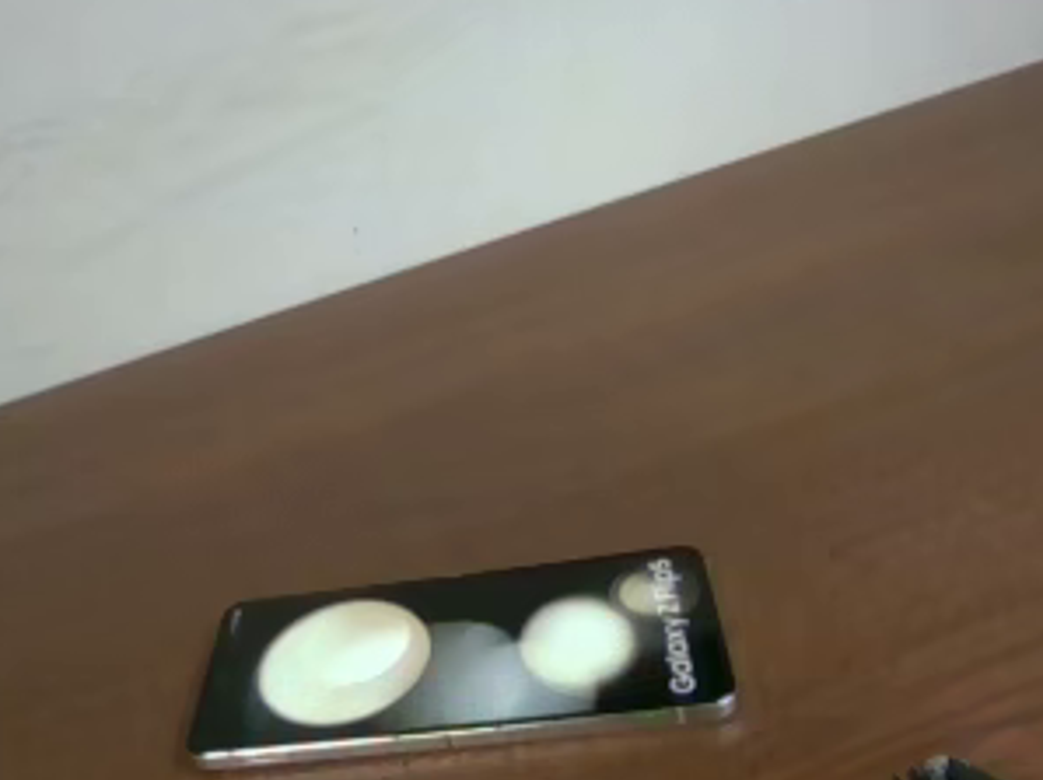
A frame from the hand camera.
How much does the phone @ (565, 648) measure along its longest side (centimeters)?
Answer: 16.5
